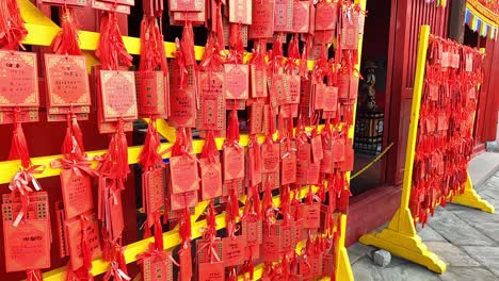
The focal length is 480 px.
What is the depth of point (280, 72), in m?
2.22
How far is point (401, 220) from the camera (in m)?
3.81
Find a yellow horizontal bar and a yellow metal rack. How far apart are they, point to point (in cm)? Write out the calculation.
Yellow horizontal bar: at (93, 40), depth ≈ 164.2 cm
Yellow metal rack: at (402, 217), depth ≈ 378.6 cm
Gap across the image ≈ 198.4 cm
Depth gap = 378.6 − 164.2 = 214.4 cm
Distance = √(gap across the image² + depth gap²) = √(198.4² + 214.4²) = 292.1 cm
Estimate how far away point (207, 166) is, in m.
2.00
